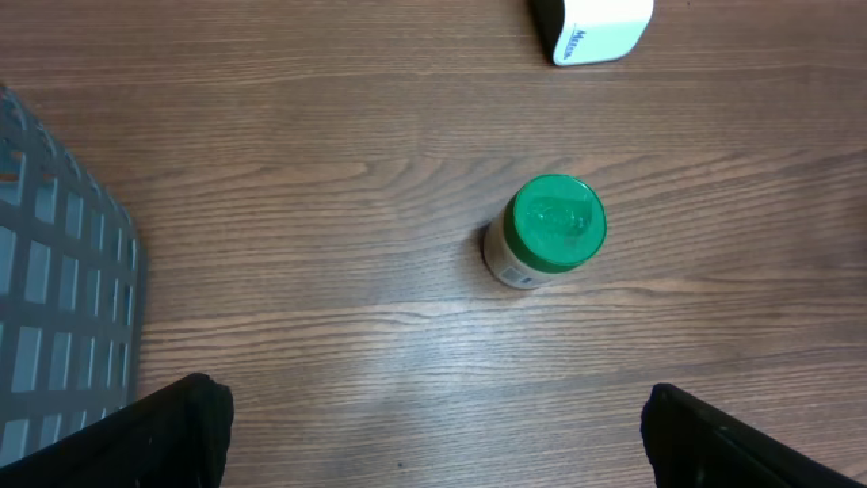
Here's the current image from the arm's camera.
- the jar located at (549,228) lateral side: Right
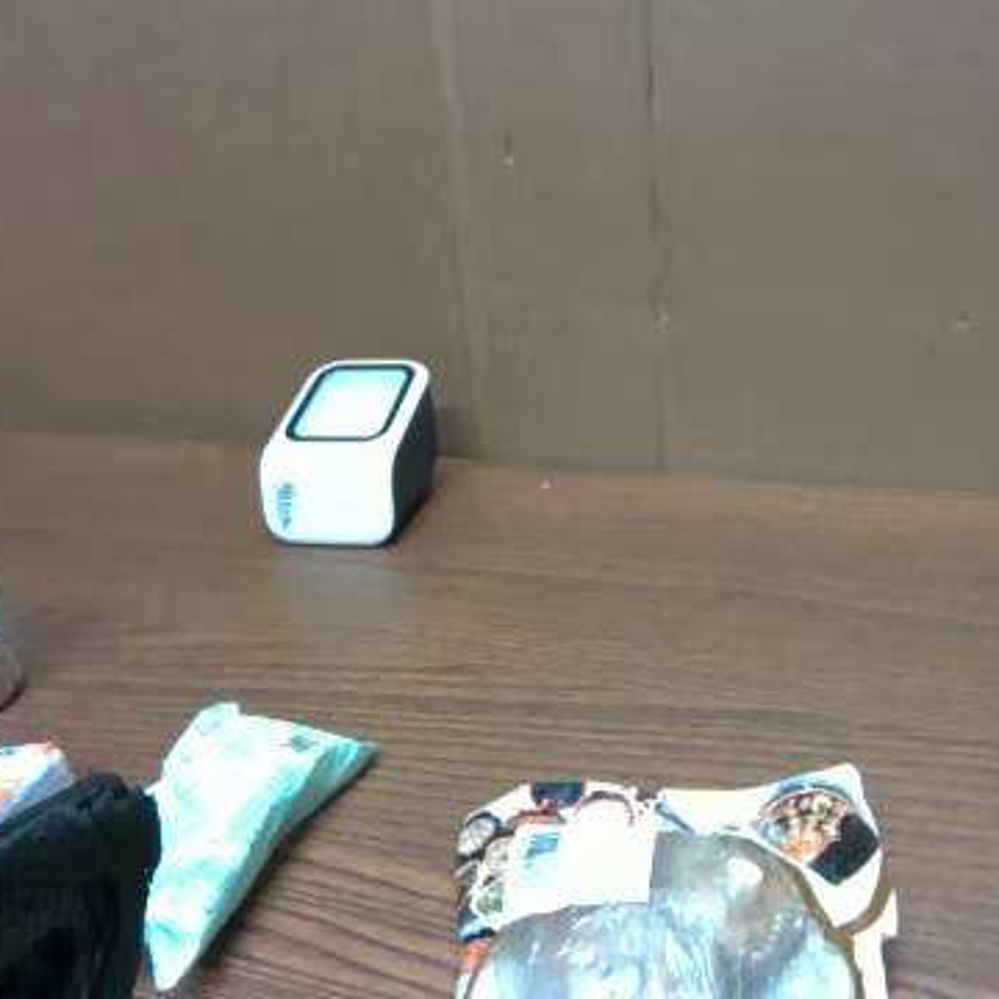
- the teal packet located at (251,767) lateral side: Left
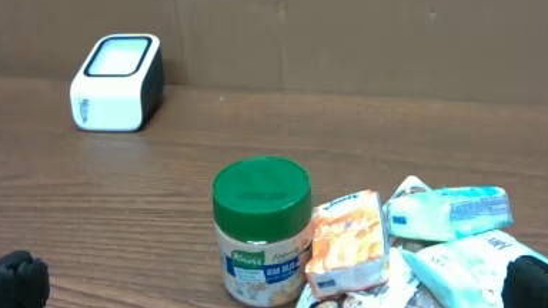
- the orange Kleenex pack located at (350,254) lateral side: Right
